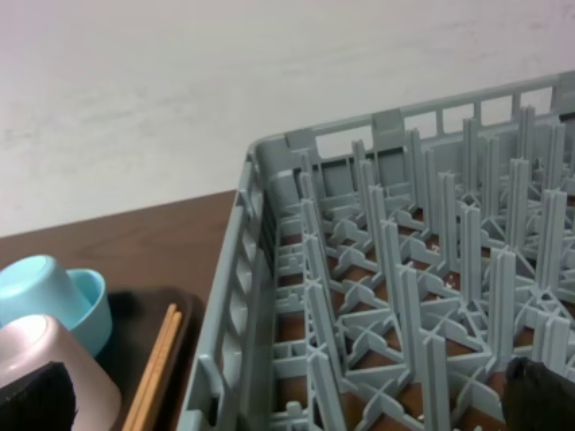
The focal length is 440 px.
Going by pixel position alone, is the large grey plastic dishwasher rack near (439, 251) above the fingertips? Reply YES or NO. YES.
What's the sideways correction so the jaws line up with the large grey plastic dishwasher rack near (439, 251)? Lining my fingers up with the large grey plastic dishwasher rack near (439, 251) takes a sideways move of 137 millimeters to the right.
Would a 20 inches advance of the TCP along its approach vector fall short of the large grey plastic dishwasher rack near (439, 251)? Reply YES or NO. NO
